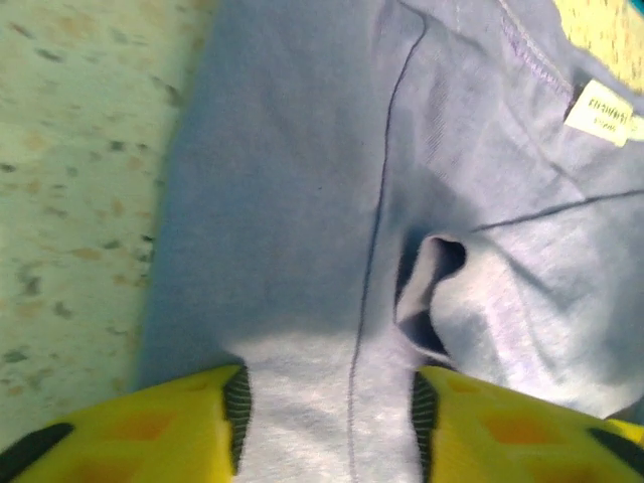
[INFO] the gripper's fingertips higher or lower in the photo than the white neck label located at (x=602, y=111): lower
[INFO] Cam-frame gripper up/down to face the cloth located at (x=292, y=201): up
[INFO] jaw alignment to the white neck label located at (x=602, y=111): right: 10.9 centimeters and up: 4.9 centimeters
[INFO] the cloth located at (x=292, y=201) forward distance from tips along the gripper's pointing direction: 2.0 centimeters
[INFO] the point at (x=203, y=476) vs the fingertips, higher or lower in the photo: lower
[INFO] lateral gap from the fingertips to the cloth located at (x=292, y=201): left: 0.9 centimeters
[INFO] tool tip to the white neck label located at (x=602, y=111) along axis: 9.6 centimeters
